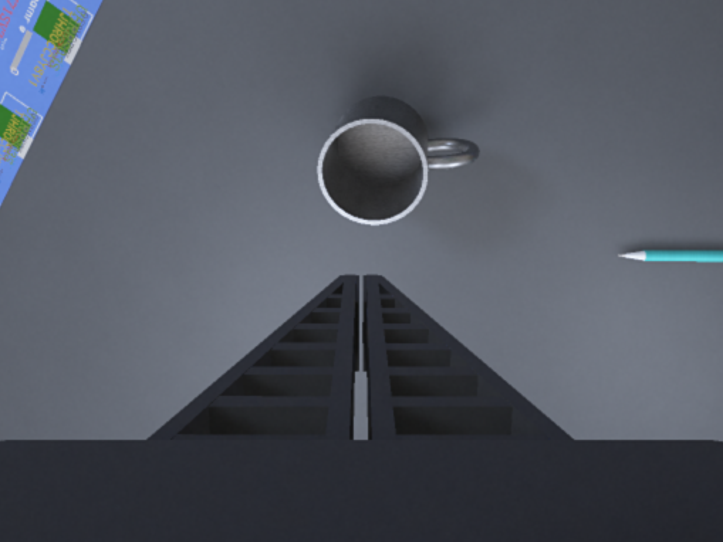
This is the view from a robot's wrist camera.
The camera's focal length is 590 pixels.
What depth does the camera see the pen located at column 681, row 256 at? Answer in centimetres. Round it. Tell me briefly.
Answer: Around 47 cm.
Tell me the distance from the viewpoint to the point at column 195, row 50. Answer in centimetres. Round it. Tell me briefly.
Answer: 45 cm or so.
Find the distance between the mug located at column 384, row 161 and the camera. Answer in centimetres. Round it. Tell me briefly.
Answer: The camera is 47 cm from the mug located at column 384, row 161.
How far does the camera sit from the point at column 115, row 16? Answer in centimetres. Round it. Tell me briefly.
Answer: The camera is 44 cm from the point at column 115, row 16.
